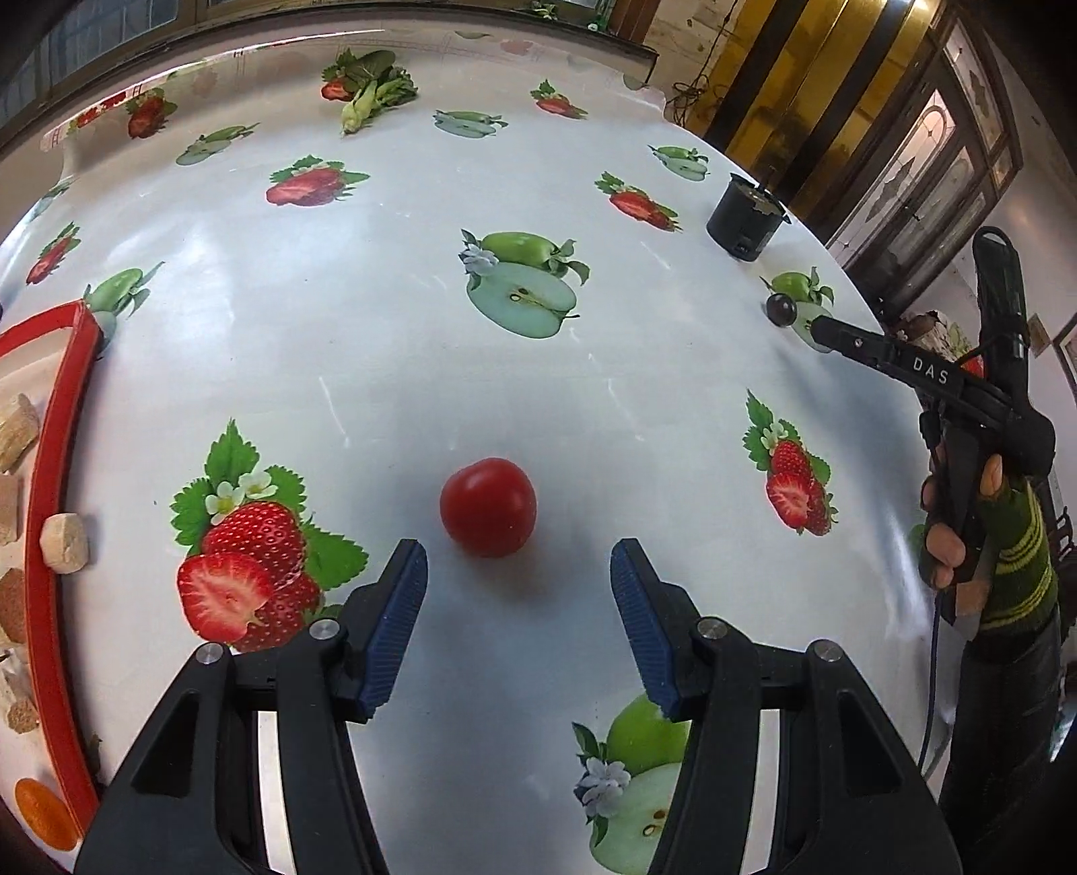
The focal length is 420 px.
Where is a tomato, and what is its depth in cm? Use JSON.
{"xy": [487, 507], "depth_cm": 12.7}
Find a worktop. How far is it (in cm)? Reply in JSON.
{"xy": [404, 351], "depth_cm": 17.6}
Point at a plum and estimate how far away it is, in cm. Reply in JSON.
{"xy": [783, 310], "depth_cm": 26.1}
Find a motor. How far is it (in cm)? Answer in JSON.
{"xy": [744, 215], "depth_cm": 27.7}
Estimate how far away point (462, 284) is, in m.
0.204
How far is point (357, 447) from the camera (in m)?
0.151
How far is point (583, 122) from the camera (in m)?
0.401
